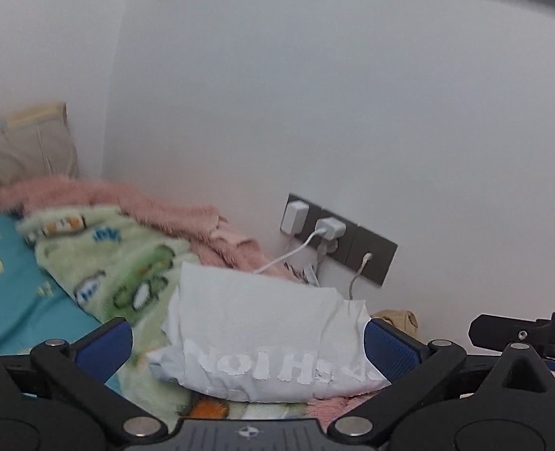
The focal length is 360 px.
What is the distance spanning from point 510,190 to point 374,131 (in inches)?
10.02

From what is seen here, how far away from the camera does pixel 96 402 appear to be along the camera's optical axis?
0.204 ft

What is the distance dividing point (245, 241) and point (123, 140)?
806 mm

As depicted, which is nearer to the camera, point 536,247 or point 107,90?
point 536,247

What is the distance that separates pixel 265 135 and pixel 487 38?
0.490 metres

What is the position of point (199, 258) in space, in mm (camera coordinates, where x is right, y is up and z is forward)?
(-133, -57, 609)

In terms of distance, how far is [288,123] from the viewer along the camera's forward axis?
0.715 m

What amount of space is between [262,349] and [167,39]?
3.103ft

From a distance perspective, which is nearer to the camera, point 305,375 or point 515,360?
point 515,360

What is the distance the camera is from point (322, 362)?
1.267ft

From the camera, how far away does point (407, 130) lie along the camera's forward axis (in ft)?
1.838

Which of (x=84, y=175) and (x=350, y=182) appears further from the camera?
(x=84, y=175)

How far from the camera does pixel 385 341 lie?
113 mm

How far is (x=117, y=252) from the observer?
673 millimetres

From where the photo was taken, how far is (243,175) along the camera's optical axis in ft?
2.678

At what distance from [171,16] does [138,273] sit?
2.621 feet

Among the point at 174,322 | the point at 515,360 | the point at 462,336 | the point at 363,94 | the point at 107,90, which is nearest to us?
the point at 515,360

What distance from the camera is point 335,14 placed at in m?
0.607

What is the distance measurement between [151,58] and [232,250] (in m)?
0.779

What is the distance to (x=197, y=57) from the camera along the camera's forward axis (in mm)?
873

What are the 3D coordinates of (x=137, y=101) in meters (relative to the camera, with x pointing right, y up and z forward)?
(-0.464, 0.419, 1.097)

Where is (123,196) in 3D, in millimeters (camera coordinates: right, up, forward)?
(-379, 74, 832)

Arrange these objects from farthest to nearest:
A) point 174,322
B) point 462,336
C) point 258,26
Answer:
point 258,26 > point 462,336 > point 174,322
